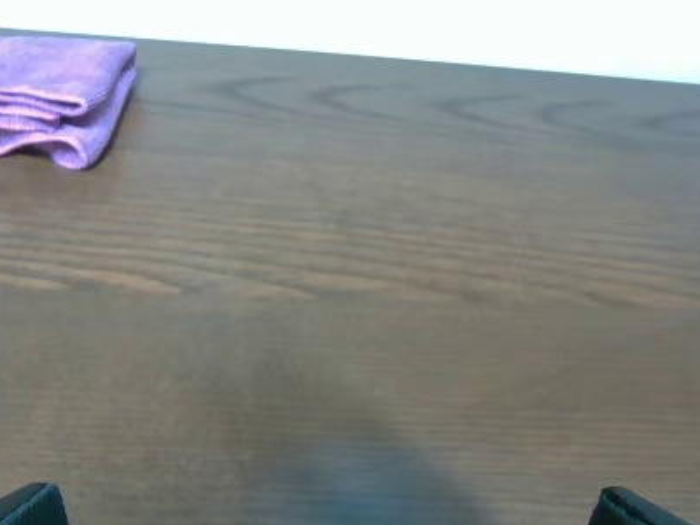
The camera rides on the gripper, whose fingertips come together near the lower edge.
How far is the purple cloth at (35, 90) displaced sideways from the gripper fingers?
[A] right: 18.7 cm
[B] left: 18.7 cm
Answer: B
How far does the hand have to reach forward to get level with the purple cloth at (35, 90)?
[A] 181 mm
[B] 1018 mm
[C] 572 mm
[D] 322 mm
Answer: D
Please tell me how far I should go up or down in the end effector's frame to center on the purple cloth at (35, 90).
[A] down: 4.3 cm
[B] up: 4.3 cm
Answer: B
